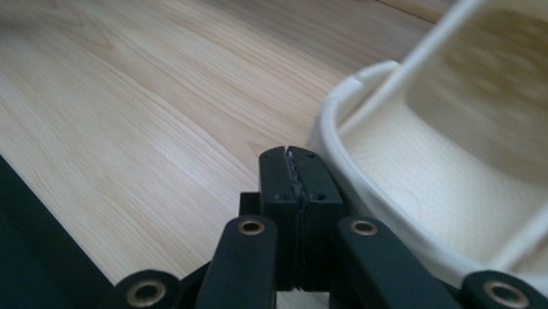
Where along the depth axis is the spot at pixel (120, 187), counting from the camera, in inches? Looking through the camera, the spot at pixel (120, 187) is about 6.8 in away.
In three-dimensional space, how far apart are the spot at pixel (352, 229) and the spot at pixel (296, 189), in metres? Between the spot at pixel (352, 229) and the spot at pixel (296, 189), the distance is 0.021 m.
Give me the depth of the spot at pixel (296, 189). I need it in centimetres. The spot at pixel (296, 189) lies at roughly 8.8 cm from the camera.
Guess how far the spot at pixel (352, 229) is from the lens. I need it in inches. Along the camera's viewing axis, the spot at pixel (352, 229) is 2.8 in out.
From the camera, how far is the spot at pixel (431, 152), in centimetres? The distance between the lens and the spot at pixel (431, 152) is 19.7 cm.
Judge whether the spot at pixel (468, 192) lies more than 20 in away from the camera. No
